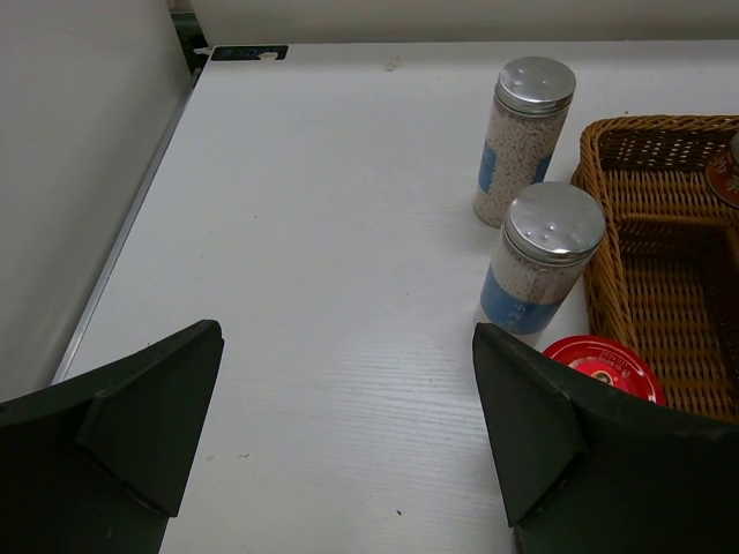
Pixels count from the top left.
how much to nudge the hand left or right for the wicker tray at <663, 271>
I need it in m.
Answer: right: 0.278
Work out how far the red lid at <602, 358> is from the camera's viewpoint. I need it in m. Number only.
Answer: 0.240
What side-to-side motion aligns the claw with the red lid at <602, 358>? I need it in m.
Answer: right: 0.134
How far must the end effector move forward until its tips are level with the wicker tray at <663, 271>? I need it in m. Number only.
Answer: 0.185
